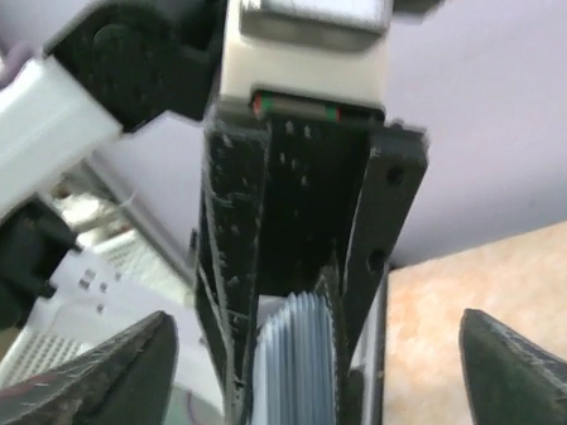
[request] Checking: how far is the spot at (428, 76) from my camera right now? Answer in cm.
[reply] The camera is 61 cm from the spot at (428, 76).
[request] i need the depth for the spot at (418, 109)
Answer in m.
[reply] Looks like 0.63 m.
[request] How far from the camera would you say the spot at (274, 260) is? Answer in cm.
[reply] Approximately 22 cm.
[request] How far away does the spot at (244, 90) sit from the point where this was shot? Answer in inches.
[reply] It's about 8 in away.
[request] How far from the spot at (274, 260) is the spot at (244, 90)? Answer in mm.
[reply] Roughly 68 mm.
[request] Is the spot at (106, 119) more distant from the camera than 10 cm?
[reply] yes
